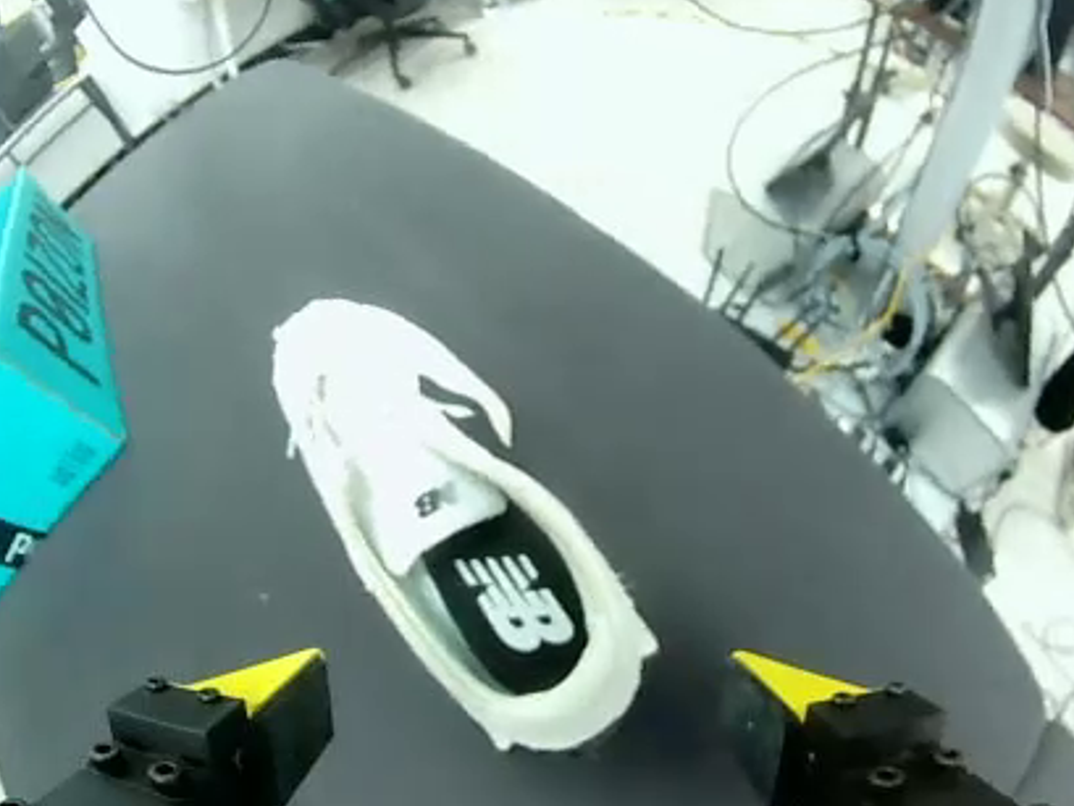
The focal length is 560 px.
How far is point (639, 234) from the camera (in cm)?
134.5
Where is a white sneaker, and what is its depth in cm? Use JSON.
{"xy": [505, 597], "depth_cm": 24.7}
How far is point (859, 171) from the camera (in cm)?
96.3
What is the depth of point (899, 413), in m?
0.90
